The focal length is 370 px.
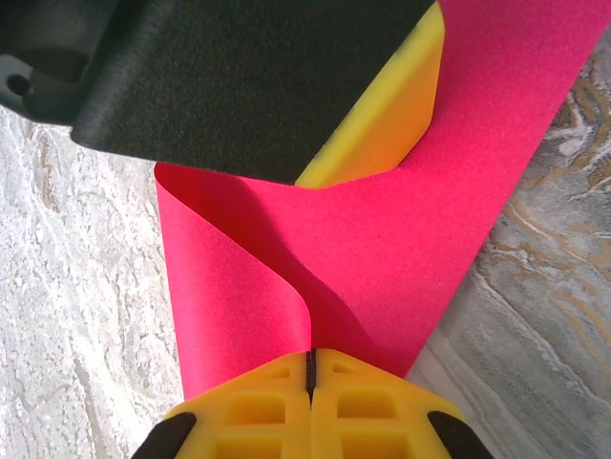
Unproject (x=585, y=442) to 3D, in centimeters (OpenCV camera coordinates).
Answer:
(5.8, 4.4, 7.7)

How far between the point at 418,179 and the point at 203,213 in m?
0.064

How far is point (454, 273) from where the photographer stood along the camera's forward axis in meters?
0.088

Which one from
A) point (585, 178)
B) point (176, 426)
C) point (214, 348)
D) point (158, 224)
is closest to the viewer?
point (176, 426)

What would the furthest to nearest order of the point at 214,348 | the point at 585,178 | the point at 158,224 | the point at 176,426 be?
1. the point at 158,224
2. the point at 214,348
3. the point at 585,178
4. the point at 176,426

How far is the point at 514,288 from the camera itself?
3.35 inches

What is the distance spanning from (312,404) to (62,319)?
4.74 inches

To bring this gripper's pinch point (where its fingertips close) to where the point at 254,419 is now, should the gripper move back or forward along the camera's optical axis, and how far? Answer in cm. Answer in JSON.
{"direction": "back", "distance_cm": 2.1}

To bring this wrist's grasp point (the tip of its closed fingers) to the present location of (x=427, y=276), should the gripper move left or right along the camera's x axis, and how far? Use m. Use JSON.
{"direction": "right", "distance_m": 0.028}

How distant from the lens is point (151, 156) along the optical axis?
0.054 metres

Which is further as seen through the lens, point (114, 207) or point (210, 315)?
point (114, 207)

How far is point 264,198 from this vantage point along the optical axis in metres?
0.109

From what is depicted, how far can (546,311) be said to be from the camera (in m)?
0.082

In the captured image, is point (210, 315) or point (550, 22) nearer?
point (550, 22)

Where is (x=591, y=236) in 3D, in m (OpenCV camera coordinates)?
(0.062, 0.001, 0.080)

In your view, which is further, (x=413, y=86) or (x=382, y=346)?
(x=382, y=346)

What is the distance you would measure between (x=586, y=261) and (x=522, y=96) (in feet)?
0.130

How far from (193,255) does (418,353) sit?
0.068 metres

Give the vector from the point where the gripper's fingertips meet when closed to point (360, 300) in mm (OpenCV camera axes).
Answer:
(13, -17, 2)

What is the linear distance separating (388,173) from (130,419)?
115 millimetres

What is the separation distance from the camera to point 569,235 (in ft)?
0.269

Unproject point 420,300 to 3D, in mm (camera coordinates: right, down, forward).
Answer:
(27, 17, 90)

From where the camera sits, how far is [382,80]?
59 mm

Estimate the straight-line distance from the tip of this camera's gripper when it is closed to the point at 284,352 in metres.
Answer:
0.010

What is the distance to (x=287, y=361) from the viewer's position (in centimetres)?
8.4

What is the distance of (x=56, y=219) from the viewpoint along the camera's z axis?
148 mm
